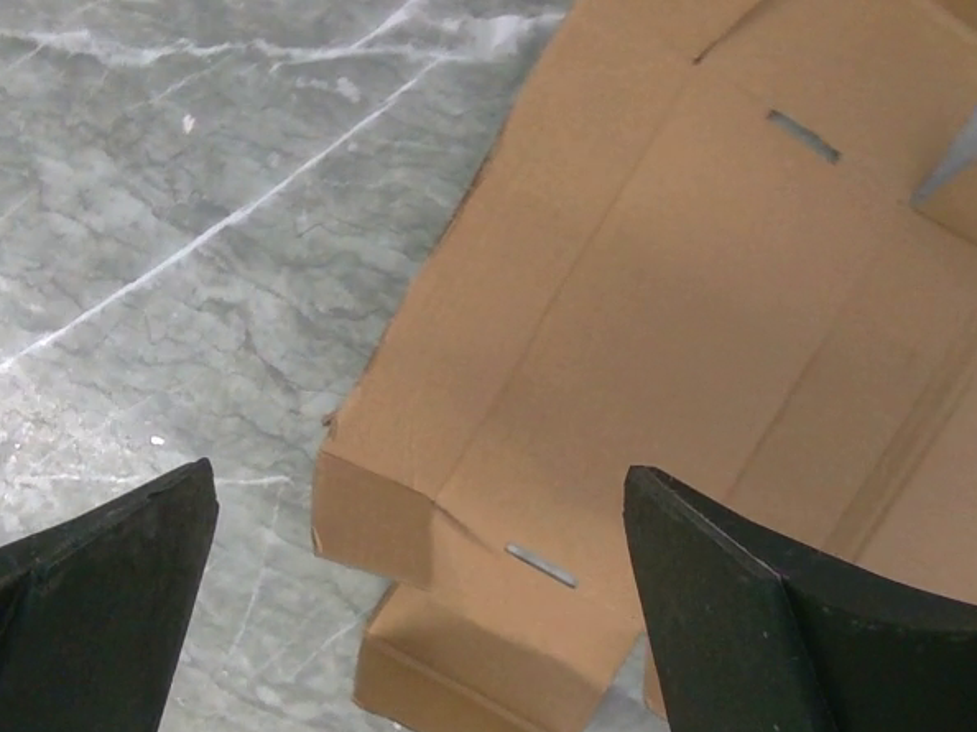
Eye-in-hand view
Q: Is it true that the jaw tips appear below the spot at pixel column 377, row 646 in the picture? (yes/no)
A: no
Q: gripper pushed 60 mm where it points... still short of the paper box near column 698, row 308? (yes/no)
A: yes
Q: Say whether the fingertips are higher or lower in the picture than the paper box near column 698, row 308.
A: lower
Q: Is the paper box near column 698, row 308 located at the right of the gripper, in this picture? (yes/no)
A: yes
